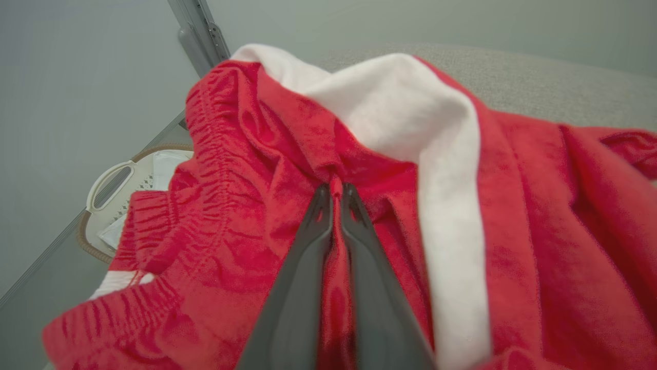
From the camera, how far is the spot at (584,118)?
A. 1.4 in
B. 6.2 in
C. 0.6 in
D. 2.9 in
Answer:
B. 6.2 in
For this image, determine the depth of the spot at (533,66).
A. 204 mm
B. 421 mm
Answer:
A. 204 mm
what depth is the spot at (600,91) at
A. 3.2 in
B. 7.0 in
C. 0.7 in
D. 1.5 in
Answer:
B. 7.0 in
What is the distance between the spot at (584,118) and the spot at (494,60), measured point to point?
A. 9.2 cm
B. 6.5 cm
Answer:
A. 9.2 cm
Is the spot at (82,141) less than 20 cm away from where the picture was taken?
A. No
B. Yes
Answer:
A. No
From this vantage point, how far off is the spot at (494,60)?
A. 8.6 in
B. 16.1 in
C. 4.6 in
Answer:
A. 8.6 in
